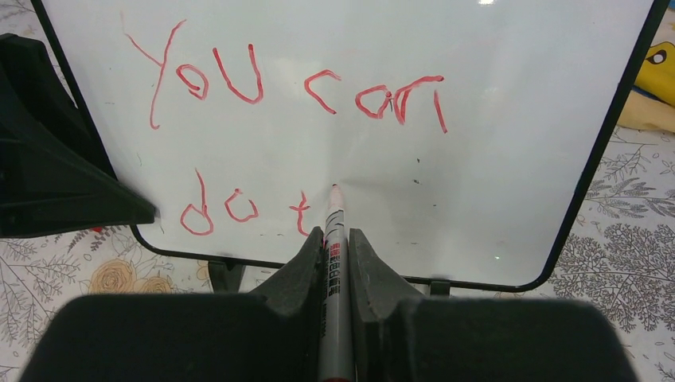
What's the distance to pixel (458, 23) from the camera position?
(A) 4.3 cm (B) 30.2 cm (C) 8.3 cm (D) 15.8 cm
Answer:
D
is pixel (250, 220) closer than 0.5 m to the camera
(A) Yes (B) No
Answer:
A
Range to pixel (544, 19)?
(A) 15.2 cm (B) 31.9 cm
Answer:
A
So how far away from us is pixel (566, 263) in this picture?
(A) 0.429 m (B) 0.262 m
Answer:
B
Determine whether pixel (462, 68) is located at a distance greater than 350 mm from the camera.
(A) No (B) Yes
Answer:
A
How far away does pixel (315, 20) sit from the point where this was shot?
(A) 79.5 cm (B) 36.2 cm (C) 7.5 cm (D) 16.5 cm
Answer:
D
